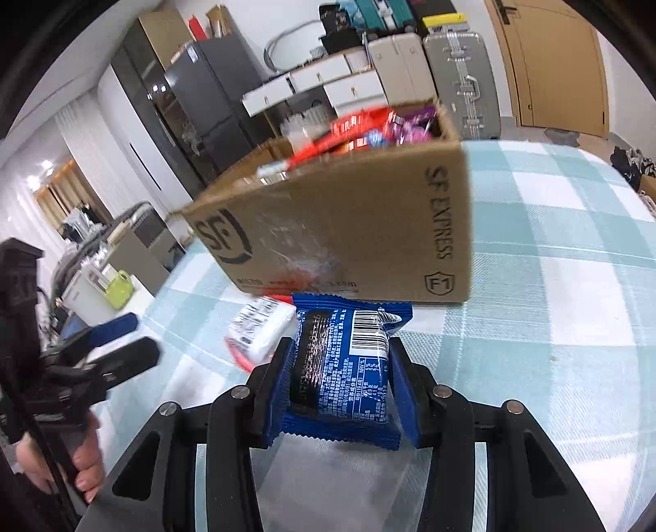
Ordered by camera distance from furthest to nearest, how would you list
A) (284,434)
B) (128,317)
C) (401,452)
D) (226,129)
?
(226,129)
(128,317)
(284,434)
(401,452)

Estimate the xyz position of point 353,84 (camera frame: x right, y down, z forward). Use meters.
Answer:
(0.144, -1.138, 1.269)

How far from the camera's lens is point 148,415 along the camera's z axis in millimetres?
172

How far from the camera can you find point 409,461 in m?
0.091

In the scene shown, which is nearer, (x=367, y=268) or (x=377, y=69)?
(x=367, y=268)

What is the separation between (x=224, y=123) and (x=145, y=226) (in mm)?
1053

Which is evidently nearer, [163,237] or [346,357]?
[346,357]

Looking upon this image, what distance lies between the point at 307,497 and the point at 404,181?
166 millimetres

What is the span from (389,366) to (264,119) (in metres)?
2.281

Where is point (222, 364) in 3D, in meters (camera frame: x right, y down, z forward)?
(-0.091, 0.082, 0.190)

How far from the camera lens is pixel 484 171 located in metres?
0.239

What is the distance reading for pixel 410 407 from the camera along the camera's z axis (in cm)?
6.8

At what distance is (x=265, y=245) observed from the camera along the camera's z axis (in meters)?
0.167

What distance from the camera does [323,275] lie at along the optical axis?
0.168 meters

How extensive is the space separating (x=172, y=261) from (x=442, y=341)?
202.1 centimetres

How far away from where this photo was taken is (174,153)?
225.7 cm

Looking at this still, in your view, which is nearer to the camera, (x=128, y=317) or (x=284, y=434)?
(x=284, y=434)

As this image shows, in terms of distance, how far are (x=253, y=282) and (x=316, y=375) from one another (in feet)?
0.423

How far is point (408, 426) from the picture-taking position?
0.212 feet

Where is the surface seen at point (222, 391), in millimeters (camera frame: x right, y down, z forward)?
(-85, 98, 169)

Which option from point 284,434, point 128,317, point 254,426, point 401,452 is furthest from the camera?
point 128,317

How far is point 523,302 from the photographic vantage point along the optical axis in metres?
0.123
